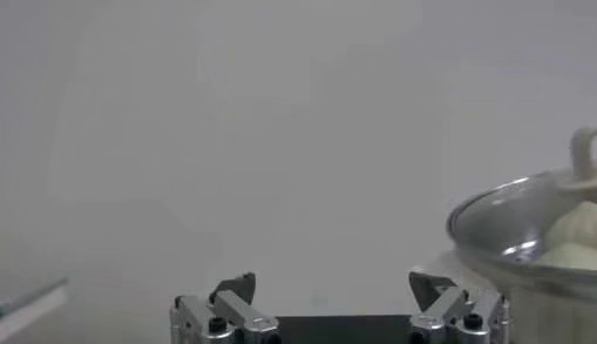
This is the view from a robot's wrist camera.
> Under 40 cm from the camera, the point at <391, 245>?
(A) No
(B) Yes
A
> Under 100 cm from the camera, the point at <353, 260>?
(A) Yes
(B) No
A
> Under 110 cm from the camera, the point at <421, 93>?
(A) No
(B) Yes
B
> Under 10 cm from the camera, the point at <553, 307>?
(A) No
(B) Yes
A
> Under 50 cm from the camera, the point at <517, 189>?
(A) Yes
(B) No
A
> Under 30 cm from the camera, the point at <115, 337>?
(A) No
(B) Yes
A
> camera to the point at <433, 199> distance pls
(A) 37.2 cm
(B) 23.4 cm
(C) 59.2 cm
C
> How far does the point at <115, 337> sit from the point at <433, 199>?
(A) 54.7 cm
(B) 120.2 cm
A
